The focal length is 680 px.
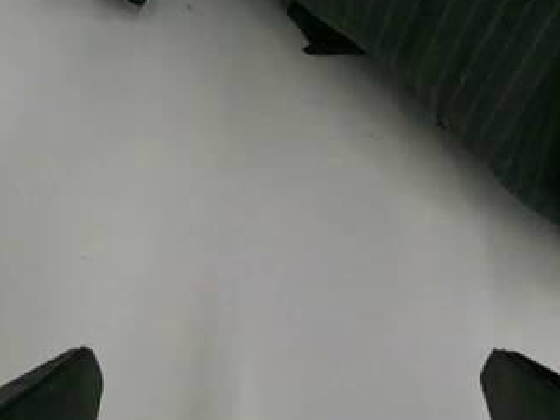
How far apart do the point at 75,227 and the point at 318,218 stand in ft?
0.494

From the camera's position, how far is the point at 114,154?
43.7 centimetres

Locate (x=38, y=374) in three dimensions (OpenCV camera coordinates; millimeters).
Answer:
(-46, 31, 126)

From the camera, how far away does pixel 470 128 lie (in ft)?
1.332

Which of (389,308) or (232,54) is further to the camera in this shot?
(232,54)

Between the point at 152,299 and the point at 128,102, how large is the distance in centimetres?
14.0

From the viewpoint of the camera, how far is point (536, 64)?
35.8 centimetres

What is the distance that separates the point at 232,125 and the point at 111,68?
0.090 m

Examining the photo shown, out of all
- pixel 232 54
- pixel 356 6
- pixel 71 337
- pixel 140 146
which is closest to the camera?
pixel 71 337

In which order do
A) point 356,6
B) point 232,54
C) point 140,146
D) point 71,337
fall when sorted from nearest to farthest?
point 71,337
point 356,6
point 140,146
point 232,54

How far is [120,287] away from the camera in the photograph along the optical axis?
15.55 inches

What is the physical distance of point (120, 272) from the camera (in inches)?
15.74

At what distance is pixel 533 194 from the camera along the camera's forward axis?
1.357 feet

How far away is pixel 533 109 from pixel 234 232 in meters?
0.189

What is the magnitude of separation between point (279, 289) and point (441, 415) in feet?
0.403

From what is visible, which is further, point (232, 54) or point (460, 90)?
point (232, 54)

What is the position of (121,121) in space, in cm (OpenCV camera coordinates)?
(-10.2, -5.6, 45.0)

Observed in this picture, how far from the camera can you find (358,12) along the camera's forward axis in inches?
16.23

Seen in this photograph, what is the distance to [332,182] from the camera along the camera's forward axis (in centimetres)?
45.2

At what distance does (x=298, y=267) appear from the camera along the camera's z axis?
1.373 ft

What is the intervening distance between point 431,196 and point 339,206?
6.6cm

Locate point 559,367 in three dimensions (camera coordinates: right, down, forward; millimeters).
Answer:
(177, 99, 412)

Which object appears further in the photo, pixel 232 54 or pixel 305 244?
pixel 232 54
